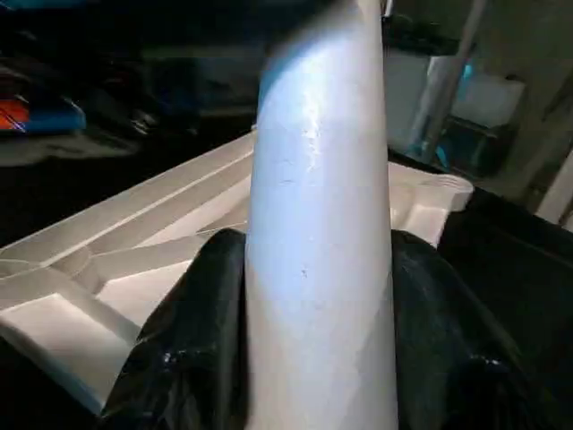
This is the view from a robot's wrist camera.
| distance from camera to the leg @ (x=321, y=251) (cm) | 8.1 |
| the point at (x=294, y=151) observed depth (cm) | 9.0 |
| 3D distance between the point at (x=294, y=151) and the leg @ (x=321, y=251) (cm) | 2.7 |
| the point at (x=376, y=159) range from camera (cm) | 9.3 |
